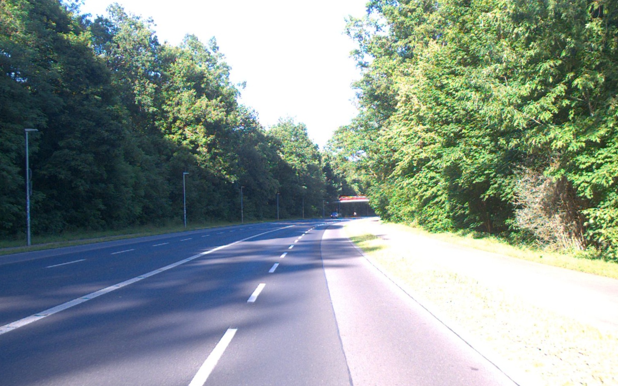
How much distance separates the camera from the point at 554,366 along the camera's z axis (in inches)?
279

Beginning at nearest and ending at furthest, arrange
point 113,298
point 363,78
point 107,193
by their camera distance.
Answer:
point 113,298 < point 107,193 < point 363,78

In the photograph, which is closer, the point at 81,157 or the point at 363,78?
the point at 81,157

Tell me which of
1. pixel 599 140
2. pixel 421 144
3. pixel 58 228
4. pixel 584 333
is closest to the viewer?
pixel 584 333

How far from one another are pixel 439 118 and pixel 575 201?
920 cm

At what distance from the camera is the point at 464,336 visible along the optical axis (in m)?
8.99

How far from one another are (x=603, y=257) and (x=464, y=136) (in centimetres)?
872

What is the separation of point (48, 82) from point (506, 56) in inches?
1014

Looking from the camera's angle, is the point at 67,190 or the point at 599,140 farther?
the point at 67,190

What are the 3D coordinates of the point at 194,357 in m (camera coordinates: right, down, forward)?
(-1.27, 1.74, 7.56)

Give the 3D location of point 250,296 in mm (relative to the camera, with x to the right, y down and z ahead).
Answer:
(-1117, 1885, 13012)

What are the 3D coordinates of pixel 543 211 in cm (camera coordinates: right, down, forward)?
(851, 63, 2462)

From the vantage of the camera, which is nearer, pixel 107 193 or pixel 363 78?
pixel 107 193

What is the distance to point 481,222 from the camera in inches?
1430

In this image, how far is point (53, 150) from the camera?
47.1m

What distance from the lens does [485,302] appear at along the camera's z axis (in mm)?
12075

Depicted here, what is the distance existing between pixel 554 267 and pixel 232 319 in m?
12.2

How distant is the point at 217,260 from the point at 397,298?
428 inches

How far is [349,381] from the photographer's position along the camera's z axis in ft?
21.1

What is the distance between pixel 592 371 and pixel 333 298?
660 cm

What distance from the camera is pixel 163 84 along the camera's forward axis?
74558mm

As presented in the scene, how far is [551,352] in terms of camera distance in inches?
305

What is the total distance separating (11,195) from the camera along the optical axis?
38.5 meters
